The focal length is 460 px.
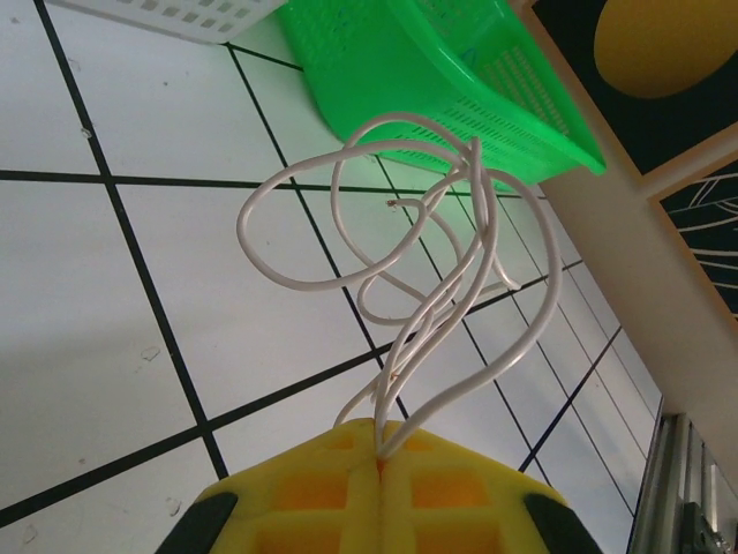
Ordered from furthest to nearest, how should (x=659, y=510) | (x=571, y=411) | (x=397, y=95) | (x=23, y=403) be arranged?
(x=659, y=510)
(x=571, y=411)
(x=397, y=95)
(x=23, y=403)

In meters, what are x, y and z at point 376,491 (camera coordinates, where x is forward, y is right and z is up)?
(0.066, 0.001, -0.031)

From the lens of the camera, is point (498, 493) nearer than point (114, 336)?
Yes

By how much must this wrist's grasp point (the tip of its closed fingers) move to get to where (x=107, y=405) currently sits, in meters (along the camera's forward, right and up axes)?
(0.043, -0.079, -0.004)

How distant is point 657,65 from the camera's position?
606 millimetres

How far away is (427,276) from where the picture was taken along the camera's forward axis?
30.6 cm

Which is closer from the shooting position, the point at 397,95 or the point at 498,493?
the point at 498,493

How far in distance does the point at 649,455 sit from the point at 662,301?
26.4cm

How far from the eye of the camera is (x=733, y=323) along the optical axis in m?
0.59

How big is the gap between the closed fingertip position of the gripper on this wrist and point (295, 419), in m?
0.09

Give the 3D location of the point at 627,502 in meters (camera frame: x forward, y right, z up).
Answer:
(0.360, 0.208, -0.178)

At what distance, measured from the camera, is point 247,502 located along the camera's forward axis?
0.205 ft

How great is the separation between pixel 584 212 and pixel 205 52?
23.38 inches

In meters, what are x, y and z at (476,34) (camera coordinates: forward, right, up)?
(0.545, 0.133, 0.296)

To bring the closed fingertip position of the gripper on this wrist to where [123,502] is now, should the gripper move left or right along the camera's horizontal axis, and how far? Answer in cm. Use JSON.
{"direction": "left", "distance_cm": 7.0}

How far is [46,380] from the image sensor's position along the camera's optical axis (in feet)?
0.42

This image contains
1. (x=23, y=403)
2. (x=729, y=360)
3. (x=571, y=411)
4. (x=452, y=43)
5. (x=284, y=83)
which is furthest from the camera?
(x=729, y=360)

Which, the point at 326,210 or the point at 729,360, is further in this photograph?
the point at 729,360

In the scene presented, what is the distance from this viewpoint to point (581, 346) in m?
0.46

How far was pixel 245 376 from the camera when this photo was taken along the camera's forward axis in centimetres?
17.4

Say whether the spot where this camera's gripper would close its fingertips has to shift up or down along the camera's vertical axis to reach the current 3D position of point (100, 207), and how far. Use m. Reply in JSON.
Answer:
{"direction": "up", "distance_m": 0.060}

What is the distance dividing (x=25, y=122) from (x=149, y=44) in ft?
0.29

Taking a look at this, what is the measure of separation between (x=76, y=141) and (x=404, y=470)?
0.17 m

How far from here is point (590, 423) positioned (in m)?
0.38

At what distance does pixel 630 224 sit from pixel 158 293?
2.173ft

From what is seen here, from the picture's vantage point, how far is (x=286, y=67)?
0.30 m

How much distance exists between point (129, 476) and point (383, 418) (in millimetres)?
91
